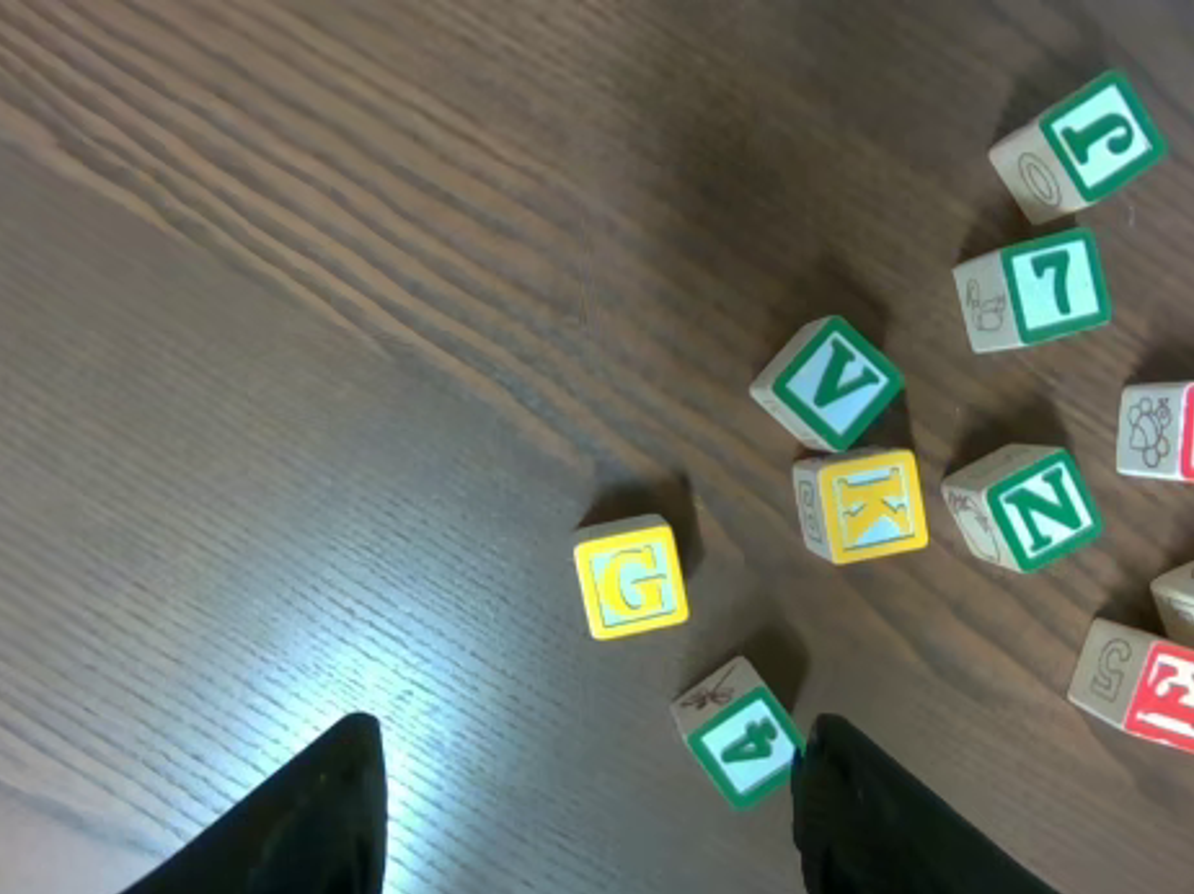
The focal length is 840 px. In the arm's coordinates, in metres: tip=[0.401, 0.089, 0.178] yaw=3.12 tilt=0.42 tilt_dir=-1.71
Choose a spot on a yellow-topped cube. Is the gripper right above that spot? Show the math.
Yellow-topped cube: pixel (626, 564)
Going straight down, the gripper lands at: (553, 548)
Offset right in the picture ≈ 0.021 m
Offset up in the picture ≈ -0.002 m
Picture right, in the arm's axes = (cos(yaw), sin(yaw)) = (cos(3.12), sin(3.12)) = (-1.000, 0.022)
Picture up, in the arm's axes = (-sin(yaw), cos(yaw)) = (-0.022, -1.000)
Move = offset right × picture right + offset up × picture up = 0.021 × (-1.000, 0.022) + (-0.002) × (-0.022, -1.000) = (-0.021, 0.002) m
Goal = tip + move = (0.401, 0.089) + (-0.021, 0.002) = (0.380, 0.091) m
Distance to move = √((-0.021)² + 0.002²) = 0.021 m
Lined up (within 0.02 m)? 0.021 ≥ 0.02, so no
